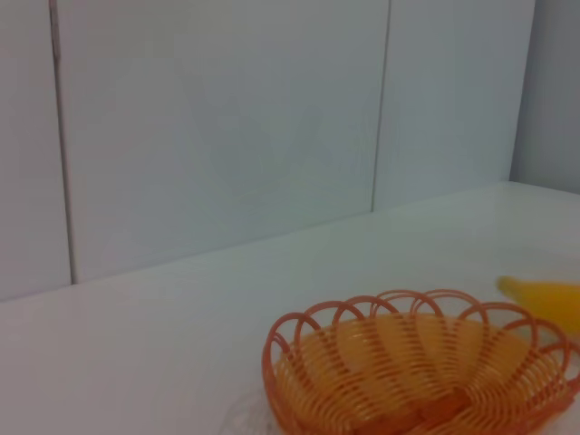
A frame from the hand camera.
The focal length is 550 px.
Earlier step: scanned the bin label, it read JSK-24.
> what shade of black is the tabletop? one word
White
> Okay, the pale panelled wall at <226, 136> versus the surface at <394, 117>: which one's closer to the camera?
the pale panelled wall at <226, 136>
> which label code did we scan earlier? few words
bin label JSK-24
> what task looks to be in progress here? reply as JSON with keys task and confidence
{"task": "probably putting the yellow object into the basket", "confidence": "low"}
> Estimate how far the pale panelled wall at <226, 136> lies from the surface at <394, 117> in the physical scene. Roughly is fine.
roughly 26 cm
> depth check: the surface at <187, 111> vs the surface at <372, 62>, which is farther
the surface at <372, 62>
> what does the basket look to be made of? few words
woven wicker or wicker-like plastic
